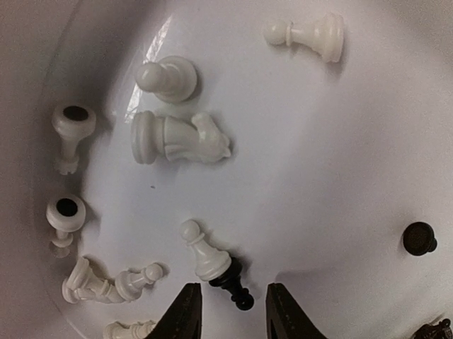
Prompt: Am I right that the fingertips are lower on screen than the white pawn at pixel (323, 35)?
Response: Yes.

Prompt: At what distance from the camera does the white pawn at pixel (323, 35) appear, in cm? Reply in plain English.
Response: The distance between the lens and the white pawn at pixel (323, 35) is 6 centimetres.

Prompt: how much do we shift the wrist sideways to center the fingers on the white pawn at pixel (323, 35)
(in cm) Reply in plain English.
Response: Measured sideways from the fingers, the position of the white pawn at pixel (323, 35) is 3 centimetres right.

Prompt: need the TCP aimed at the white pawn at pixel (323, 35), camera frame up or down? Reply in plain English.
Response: Judging by the wrist camera, the tool tip reaches alignment with the white pawn at pixel (323, 35) by moving up.

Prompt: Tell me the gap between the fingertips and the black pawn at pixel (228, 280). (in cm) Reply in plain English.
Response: The straight-line distance between the gripper tips and the black pawn at pixel (228, 280) is 1 centimetre.

